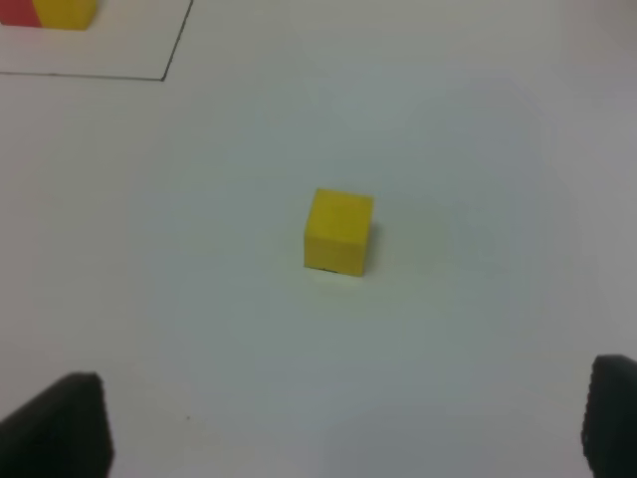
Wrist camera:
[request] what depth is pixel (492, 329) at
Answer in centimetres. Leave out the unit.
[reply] 39.5
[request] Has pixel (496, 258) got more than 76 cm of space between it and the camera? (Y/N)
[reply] N
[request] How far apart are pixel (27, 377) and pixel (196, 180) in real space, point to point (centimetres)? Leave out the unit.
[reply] 18.1
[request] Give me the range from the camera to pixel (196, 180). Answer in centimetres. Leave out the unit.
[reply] 46.6
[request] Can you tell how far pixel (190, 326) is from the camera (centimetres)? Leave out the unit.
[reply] 39.0
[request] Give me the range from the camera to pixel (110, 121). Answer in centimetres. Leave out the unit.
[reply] 50.2
